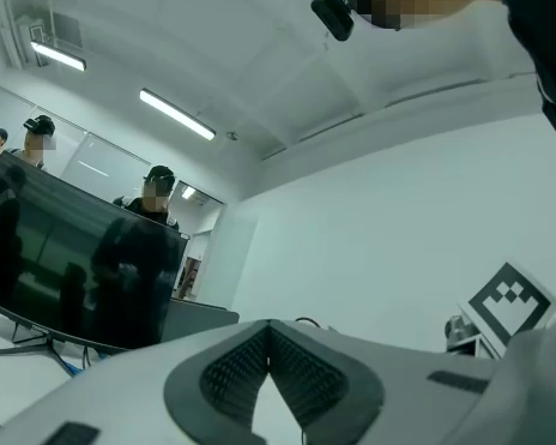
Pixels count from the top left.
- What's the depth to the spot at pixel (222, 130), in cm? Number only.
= 308.0
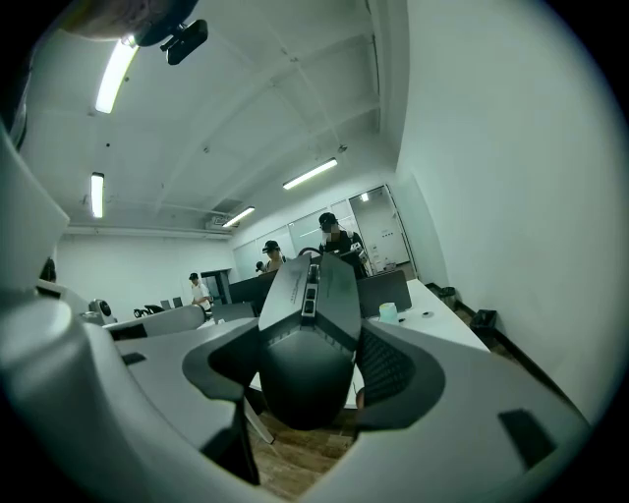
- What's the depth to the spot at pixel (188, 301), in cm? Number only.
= 316.9
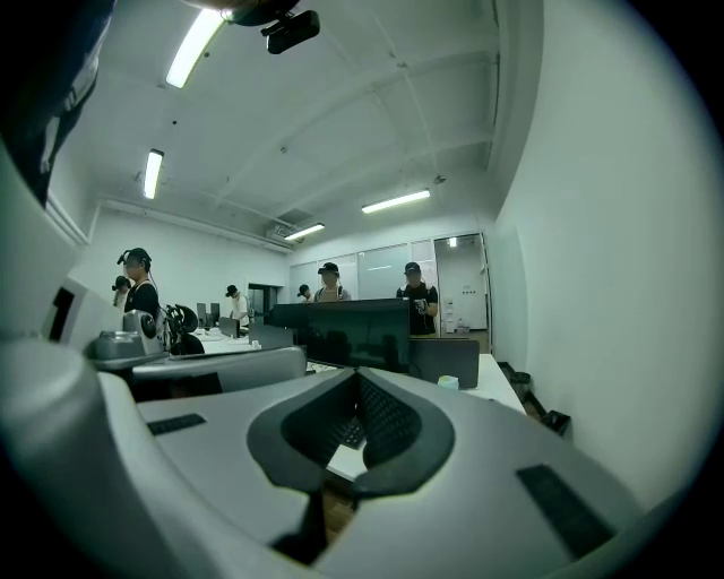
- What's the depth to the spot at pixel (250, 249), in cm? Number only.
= 406.0
